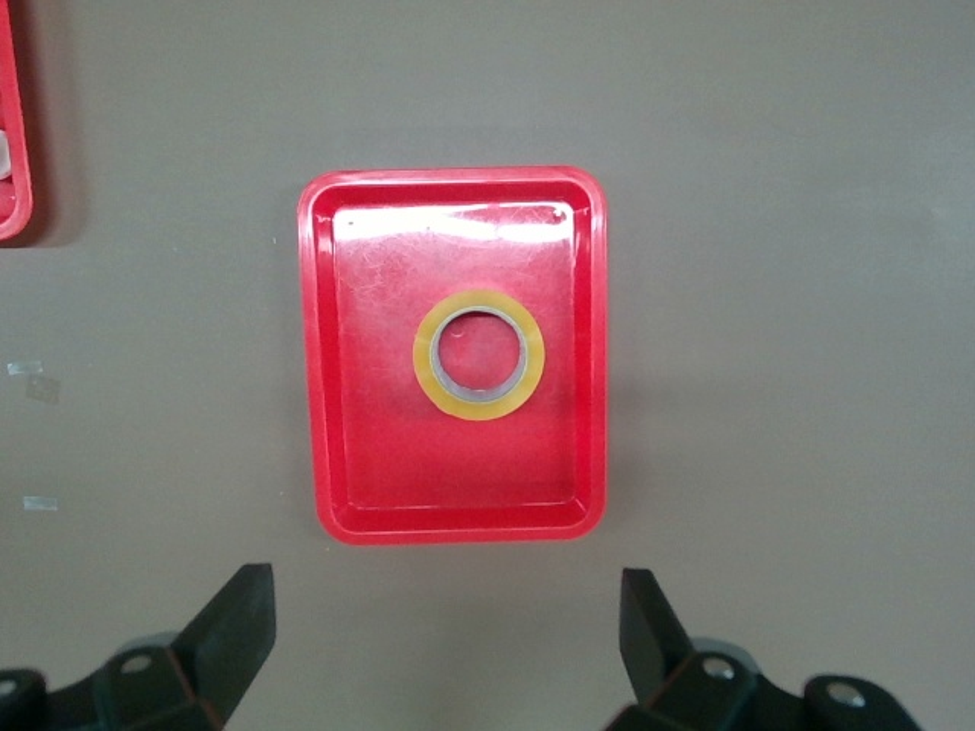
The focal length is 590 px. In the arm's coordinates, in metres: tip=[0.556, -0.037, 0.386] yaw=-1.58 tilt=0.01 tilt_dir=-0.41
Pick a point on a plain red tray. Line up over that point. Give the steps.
Plain red tray: at (393, 242)
Going straight down, the gripper lands at: (473, 393)
Error right in the image ≈ -0.070 m
Error up in the image ≈ 0.135 m
Image right, in the arm's axes = (cos(yaw), sin(yaw)) = (cos(-1.58), sin(-1.58)) = (-0.009, -1.000)
Image up, in the arm's axes = (-sin(yaw), cos(yaw)) = (1.000, -0.009)
Move = error right × image right + error up × image up = -0.070 × (-0.009, -1.000) + 0.135 × (1.000, -0.009) = (0.136, 0.069) m
Target = tip + move = (0.556, -0.037) + (0.136, 0.069) = (0.692, 0.032) m
Length of the move = √(0.136² + 0.069²) = 0.153 m
Lined up before the move (within 0.02 m)? 0.153 ≥ 0.02, so no
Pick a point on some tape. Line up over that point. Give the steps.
Tape: at (476, 404)
Going straight down, the gripper lands at: (473, 393)
Error right in the image ≈ 0.003 m
Error up in the image ≈ -0.006 m
Image right, in the arm's axes = (cos(yaw), sin(yaw)) = (cos(-1.58), sin(-1.58)) = (-0.009, -1.000)
Image up, in the arm's axes = (-sin(yaw), cos(yaw)) = (1.000, -0.009)
Move = error right × image right + error up × image up = 0.003 × (-0.009, -1.000) + (-0.006) × (1.000, -0.009) = (-0.006, -0.003) m
Target = tip + move = (0.556, -0.037) + (-0.006, -0.003) = (0.550, -0.040) m
Length of the move = √((-0.006)² + (-0.003)²) = 0.007 m
Lined up before the move (within 0.02 m)? 0.007 < 0.02, so yes
